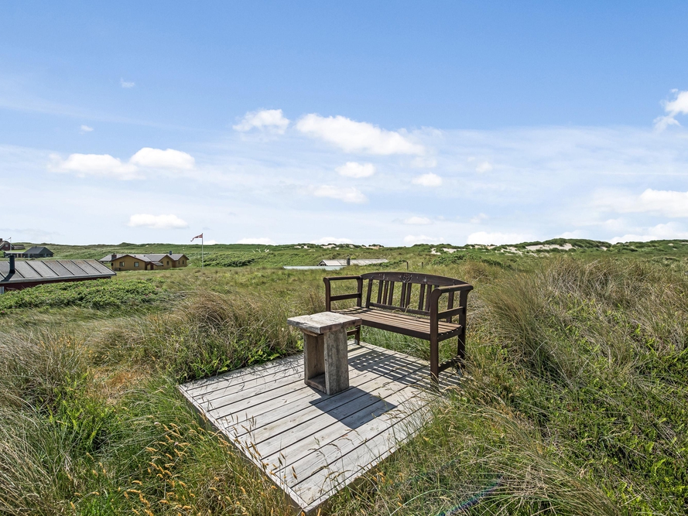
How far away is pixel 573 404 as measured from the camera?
2642 mm

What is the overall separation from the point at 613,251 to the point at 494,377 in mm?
18918

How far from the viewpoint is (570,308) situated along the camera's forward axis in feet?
15.1

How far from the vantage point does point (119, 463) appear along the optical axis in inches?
109

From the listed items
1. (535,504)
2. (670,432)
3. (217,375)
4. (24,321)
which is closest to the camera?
(535,504)

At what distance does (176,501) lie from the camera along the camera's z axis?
7.62ft

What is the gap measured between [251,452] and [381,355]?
266 cm

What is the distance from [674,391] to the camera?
9.02 ft

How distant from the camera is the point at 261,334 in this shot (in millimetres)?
5035

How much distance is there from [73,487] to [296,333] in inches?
131

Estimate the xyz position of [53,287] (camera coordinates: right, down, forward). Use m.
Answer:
(-10.34, 1.07, 12.09)

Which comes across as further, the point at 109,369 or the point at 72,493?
the point at 109,369

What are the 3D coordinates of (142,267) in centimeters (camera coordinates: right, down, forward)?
(-3043, 148, 5184)

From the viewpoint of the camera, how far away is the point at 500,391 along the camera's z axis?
299cm

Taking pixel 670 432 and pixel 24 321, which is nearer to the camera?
pixel 670 432

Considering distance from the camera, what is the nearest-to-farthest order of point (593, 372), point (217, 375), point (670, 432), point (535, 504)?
point (535, 504)
point (670, 432)
point (593, 372)
point (217, 375)

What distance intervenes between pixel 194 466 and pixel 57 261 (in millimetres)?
25183

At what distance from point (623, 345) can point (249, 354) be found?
4128 millimetres

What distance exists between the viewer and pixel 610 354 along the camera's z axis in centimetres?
340

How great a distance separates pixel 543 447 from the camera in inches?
90.9

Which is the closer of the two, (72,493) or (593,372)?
(72,493)

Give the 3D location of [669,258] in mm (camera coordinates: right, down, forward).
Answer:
(11391, 47, 12914)

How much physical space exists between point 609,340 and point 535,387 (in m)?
1.15
